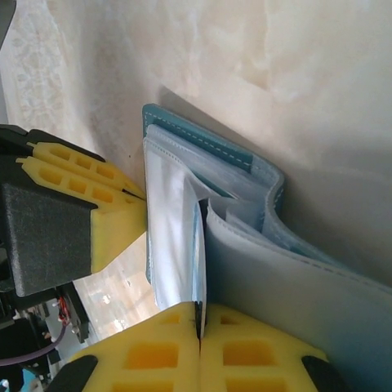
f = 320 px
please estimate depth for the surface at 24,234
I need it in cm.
13.1 cm
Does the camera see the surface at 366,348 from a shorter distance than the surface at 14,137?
Yes
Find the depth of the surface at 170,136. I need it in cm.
12.0 cm
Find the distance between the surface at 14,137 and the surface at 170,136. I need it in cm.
8.0 cm
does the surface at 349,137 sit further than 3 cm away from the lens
Yes
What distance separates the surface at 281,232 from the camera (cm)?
8.1 cm
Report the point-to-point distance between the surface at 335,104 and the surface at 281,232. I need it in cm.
3.3 cm
